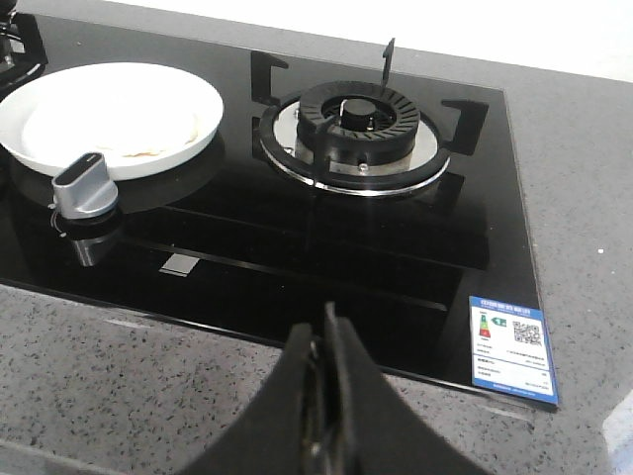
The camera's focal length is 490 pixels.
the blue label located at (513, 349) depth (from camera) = 0.29 meters
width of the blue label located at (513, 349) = 0.05 meters
